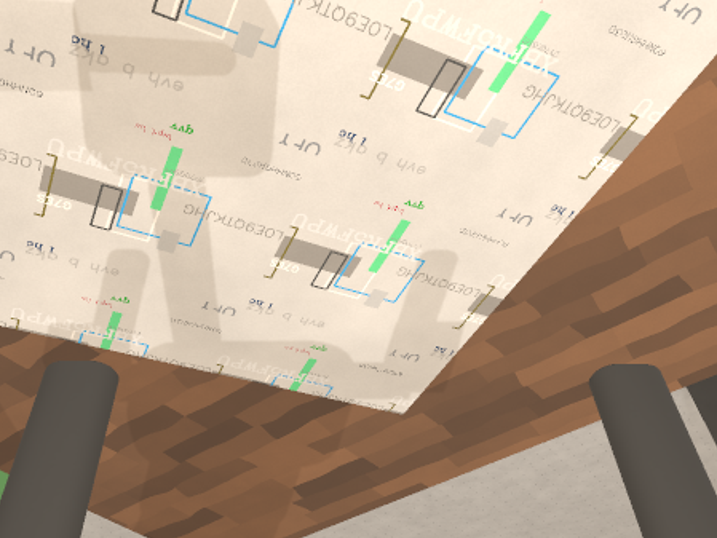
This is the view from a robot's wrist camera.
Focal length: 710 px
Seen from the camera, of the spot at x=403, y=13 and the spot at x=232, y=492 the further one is the spot at x=232, y=492.
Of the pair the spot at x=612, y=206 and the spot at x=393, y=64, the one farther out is the spot at x=612, y=206.
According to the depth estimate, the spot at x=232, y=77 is 217 millimeters from the camera.
